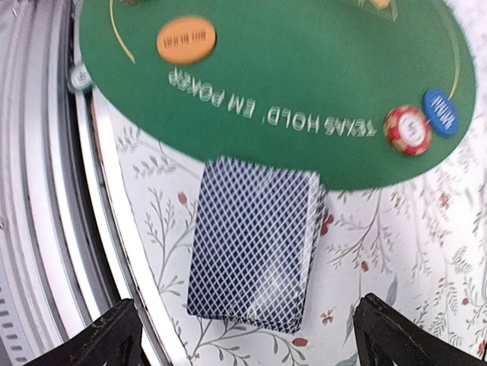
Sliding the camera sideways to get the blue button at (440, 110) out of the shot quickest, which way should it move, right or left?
left
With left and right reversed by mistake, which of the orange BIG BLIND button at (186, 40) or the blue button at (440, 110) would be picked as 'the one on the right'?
the orange BIG BLIND button
